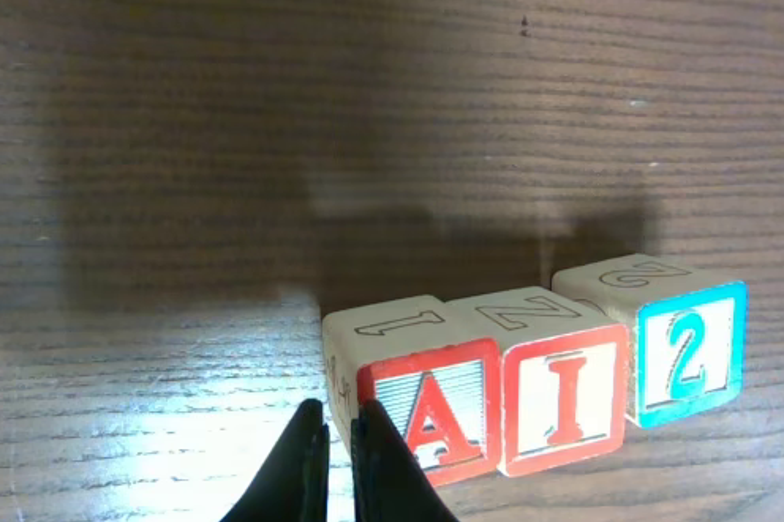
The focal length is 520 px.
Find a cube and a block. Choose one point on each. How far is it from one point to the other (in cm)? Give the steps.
Cube: at (561, 342), depth ≈ 10.2 cm
Block: at (677, 302), depth ≈ 10.9 cm
Difference across the image ≈ 2.9 cm
Depth difference = 10.9 - 10.2 = 0.7 cm
Total distance = sqrt(difference across the image^2 + depth difference^2) = sqrt(2.9^2 + 0.7^2) = 3.0 cm
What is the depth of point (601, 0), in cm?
12.4
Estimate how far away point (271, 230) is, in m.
0.12
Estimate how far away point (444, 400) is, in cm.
9.8
